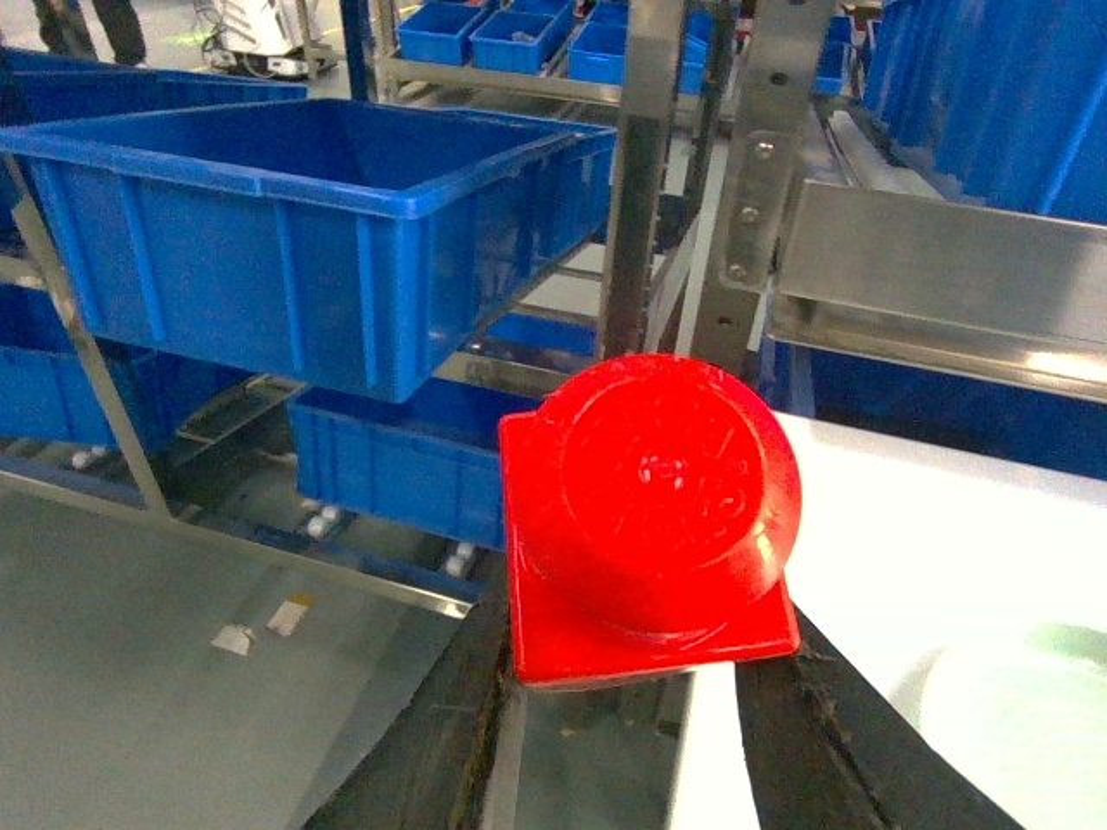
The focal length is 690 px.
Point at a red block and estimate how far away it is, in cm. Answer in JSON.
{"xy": [651, 512], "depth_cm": 6.6}
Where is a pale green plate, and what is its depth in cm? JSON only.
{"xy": [1019, 709], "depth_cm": 33.5}
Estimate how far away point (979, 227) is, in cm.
38.7
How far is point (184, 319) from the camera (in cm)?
57.0
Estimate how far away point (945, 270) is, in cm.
40.3
